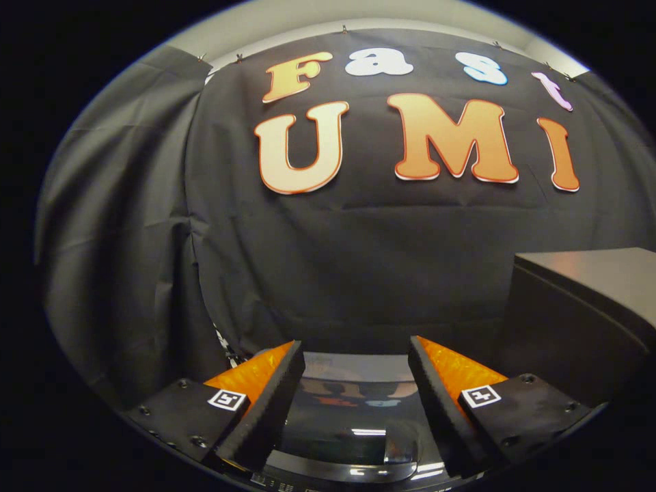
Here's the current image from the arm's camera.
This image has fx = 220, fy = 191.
Q1. the depth at the surface at (x=452, y=261) (cm)?
A1. 35.7

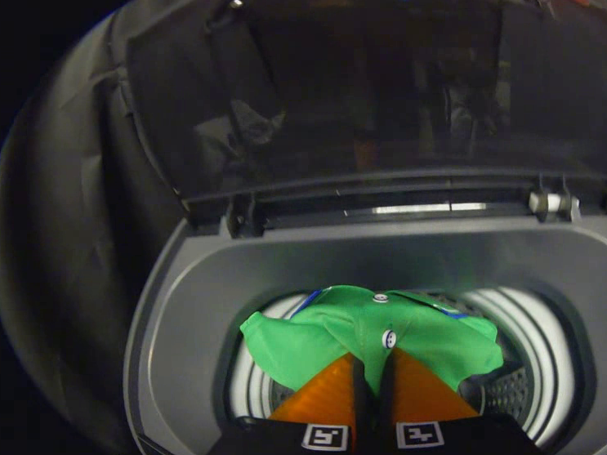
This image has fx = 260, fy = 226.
Q2. the depth at the surface at (x=322, y=256) (cm)?
A2. 16.1

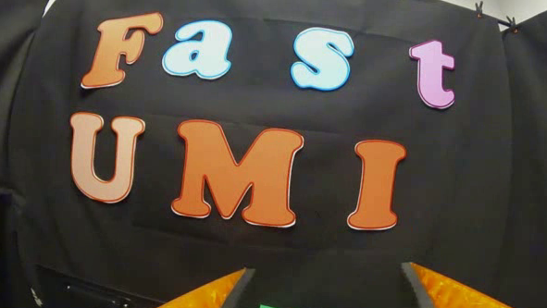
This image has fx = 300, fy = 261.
Q3. the depth at the surface at (x=517, y=155) (cm)?
A3. 91.3

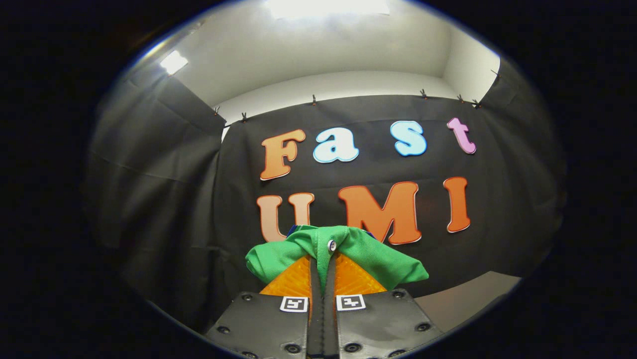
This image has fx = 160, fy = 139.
Q4. the depth at the surface at (x=449, y=211) (cm)?
A4. 60.4

